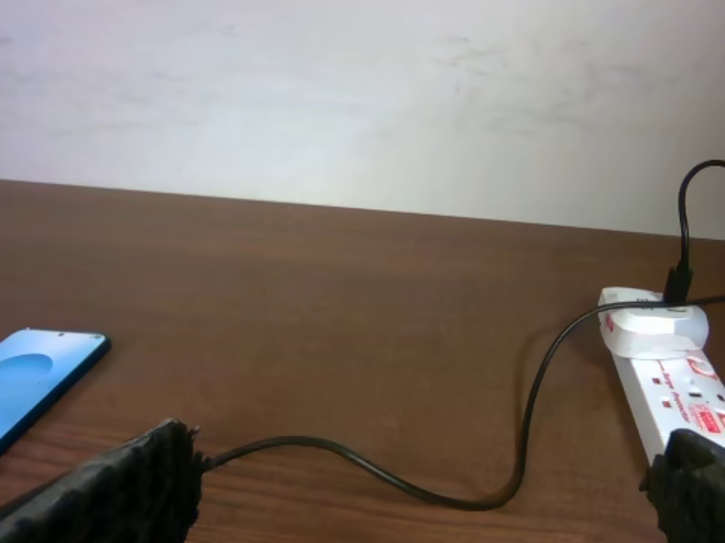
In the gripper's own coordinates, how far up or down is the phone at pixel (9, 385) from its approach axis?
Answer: Move the gripper 0.129 metres down.
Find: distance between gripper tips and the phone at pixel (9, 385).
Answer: Around 0.355 metres to the phone at pixel (9, 385).
